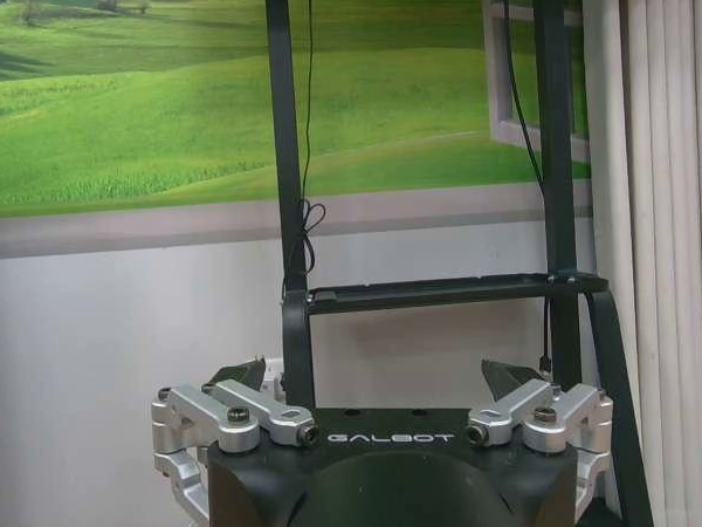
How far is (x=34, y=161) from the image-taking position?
951 millimetres

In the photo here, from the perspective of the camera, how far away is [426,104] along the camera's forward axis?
0.97 meters

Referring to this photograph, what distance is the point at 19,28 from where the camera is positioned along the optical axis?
939mm

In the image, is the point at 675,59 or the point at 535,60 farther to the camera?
the point at 535,60

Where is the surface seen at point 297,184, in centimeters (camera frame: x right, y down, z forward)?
(-9.6, -14.3, 83.1)

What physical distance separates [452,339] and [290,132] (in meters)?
0.55

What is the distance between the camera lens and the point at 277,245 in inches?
38.35

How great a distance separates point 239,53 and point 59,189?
0.47 meters

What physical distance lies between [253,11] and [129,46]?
0.883 feet

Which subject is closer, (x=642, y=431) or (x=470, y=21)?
(x=642, y=431)

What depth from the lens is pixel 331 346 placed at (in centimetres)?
98.9

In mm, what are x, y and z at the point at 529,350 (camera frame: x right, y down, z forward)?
(392, 192, 1000)

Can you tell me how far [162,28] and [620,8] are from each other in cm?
91.4

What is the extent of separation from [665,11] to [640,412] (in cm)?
75.4

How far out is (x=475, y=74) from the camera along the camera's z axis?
0.97 m

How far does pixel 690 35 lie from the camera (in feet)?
2.76

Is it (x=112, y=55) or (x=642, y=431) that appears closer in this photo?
(x=642, y=431)

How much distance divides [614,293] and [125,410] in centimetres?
103.4

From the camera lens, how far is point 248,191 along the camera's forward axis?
0.97 metres

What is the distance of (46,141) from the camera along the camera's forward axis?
37.41 inches

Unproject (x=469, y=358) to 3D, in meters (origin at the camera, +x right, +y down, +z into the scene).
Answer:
(0.260, 0.209, 0.998)
